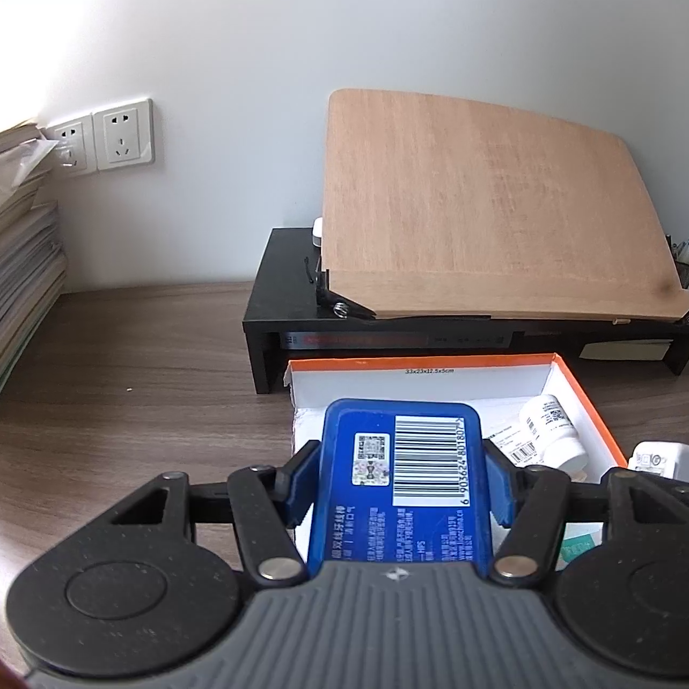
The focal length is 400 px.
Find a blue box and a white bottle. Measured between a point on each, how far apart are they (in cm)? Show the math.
Blue box: at (402, 482), depth ≈ 12.1 cm
White bottle: at (561, 450), depth ≈ 24.2 cm
Difference across the image ≈ 10.6 cm
Depth difference = 24.2 - 12.1 = 12.1 cm
Total distance = √(difference across the image² + depth difference²) = √(10.6² + 12.1²) = 16.1 cm
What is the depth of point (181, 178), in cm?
39.0
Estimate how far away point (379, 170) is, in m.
0.335
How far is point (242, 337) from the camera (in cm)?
38.6
